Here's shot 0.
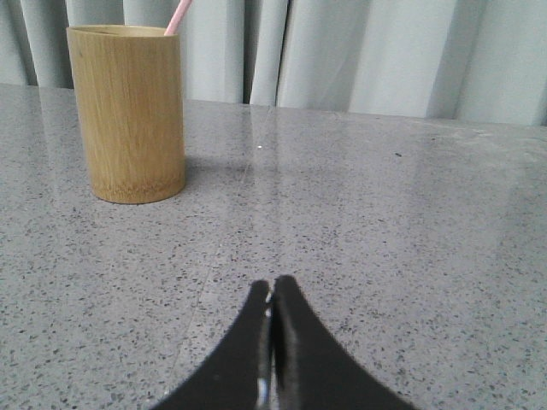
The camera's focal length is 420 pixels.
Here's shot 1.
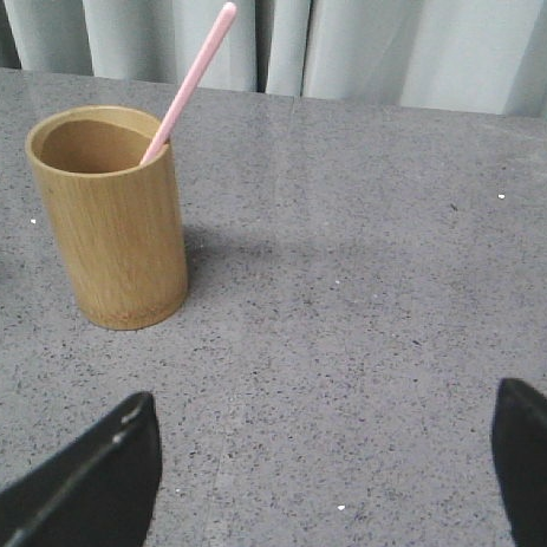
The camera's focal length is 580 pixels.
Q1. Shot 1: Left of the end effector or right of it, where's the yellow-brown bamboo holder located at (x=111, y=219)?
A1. left

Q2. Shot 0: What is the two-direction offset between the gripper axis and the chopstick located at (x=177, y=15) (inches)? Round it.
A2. left: 3, up: 3

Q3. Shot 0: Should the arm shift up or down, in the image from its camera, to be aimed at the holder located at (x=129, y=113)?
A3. up

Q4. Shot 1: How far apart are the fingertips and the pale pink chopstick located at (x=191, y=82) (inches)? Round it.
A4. 10

